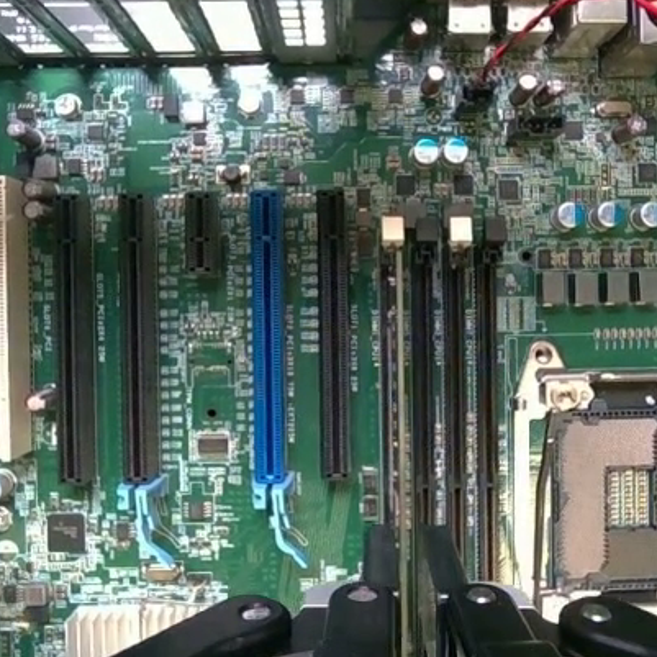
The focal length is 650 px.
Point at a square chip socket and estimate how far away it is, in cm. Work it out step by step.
Position in the image: (633, 493)
Edge pixels: (627, 410), (627, 589)
Apparent size = 589 - 410 = 179 px
Physical size ≈ 5.8 cm
Distance from the camera = focal length * physical size / apparent size = 650 * 5.8 / 179 = 21.1 cm
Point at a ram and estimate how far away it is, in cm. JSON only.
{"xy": [400, 395], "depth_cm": 19.0}
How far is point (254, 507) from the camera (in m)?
0.208
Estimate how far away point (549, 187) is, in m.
0.210
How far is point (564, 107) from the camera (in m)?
0.210
